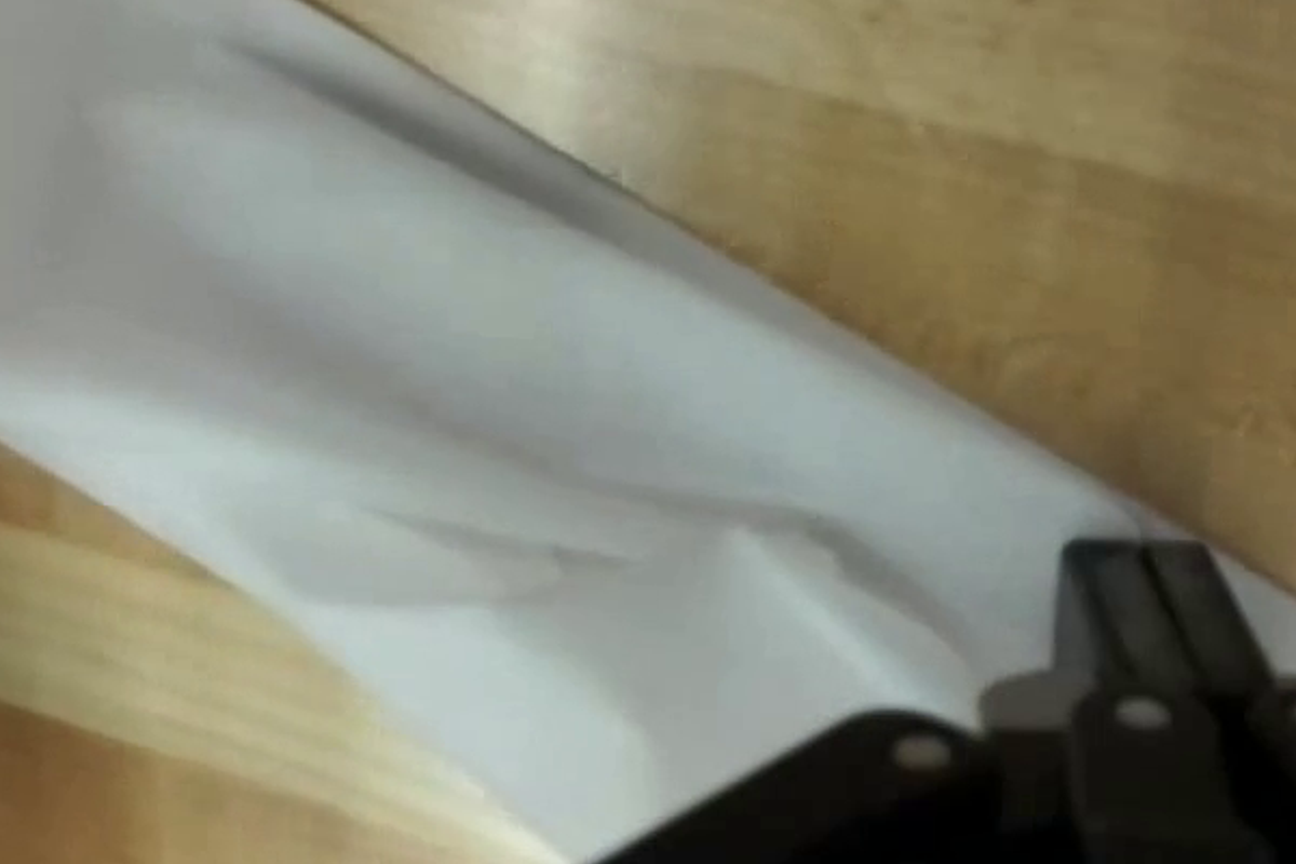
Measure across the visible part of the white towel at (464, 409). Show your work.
True span ≈ 6.8 cm
Endpoints: (321, 645), (604, 182)
Span in pixels = √((604 - 321)² + (645 - 182)²) = 543 px
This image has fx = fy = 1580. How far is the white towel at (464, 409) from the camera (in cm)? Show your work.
Depth = focal length × true span / span in pixels = 1580 × 6.8 / 543 = 19.8 cm
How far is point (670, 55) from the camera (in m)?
0.175
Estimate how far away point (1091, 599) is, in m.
0.153
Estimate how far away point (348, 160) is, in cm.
18.1
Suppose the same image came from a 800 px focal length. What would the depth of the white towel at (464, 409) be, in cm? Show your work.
Depth = focal length × true span / span in pixels = 800 × 6.8 / 543 = 10.0 cm
